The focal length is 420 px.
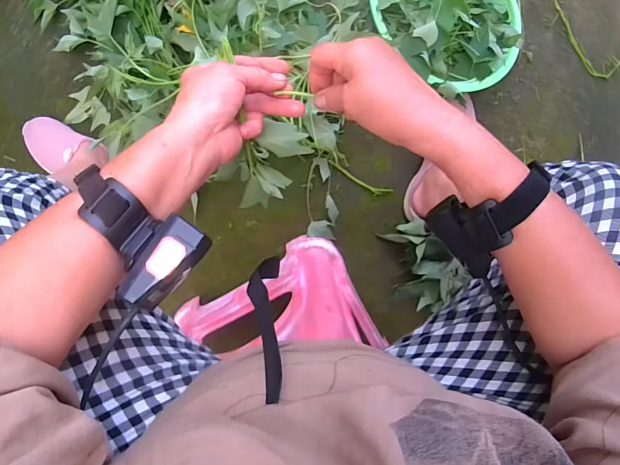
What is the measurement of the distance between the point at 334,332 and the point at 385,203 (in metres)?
0.329

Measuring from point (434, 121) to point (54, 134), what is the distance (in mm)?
647

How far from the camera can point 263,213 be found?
0.761m

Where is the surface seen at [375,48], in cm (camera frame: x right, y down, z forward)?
(5.3, -13.6, 29.3)

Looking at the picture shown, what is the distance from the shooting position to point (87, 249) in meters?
0.250

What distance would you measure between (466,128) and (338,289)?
41.0 centimetres

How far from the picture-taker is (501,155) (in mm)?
280

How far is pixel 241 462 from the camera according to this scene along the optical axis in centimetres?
19.6

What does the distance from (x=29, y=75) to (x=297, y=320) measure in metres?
0.683

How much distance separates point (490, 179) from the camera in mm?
278

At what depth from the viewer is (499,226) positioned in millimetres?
286

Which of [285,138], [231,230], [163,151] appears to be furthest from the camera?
[231,230]

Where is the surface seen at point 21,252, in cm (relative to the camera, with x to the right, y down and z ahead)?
(-18.6, 1.1, 22.8)

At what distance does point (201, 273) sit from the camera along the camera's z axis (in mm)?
779

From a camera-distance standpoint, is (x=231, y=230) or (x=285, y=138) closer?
(x=285, y=138)

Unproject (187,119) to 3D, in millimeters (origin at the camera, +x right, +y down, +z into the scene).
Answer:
(-89, -85, 298)

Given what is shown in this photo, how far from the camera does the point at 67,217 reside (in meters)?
0.250

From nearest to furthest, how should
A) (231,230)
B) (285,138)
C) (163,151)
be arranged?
(163,151) < (285,138) < (231,230)

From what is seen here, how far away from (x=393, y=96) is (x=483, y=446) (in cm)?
23.5

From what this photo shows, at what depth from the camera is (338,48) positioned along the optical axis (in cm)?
30.7

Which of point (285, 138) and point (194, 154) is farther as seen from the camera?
point (285, 138)

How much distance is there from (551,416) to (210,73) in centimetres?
36.4
